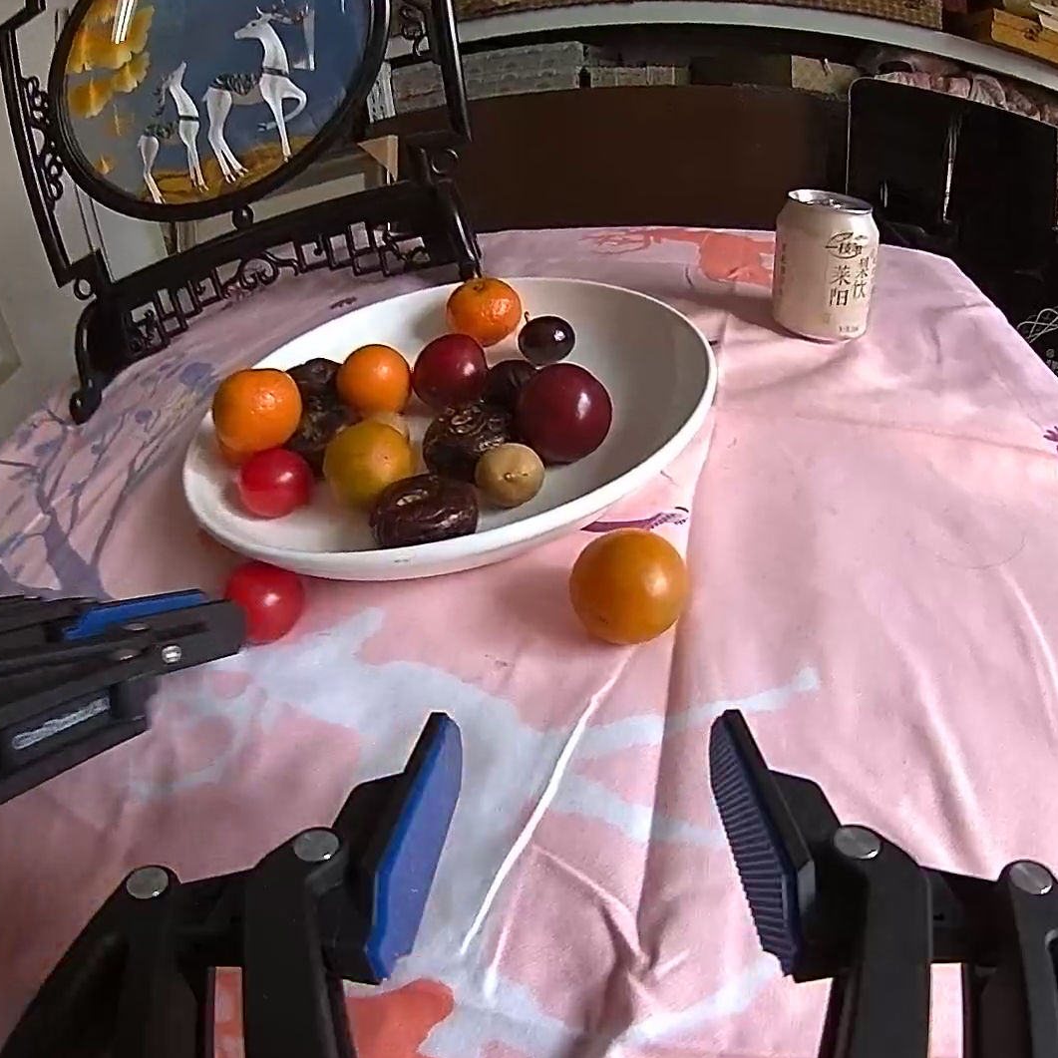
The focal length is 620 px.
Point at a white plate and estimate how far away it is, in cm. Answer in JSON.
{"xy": [657, 399], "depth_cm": 27.5}
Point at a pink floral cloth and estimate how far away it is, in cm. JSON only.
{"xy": [946, 569], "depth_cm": 20.7}
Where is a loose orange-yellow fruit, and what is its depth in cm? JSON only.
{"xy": [627, 585], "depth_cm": 18.3}
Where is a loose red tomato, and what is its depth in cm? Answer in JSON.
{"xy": [268, 599], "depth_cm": 19.9}
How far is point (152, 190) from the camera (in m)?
0.34
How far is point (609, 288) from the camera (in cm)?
33.4
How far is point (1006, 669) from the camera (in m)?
0.17
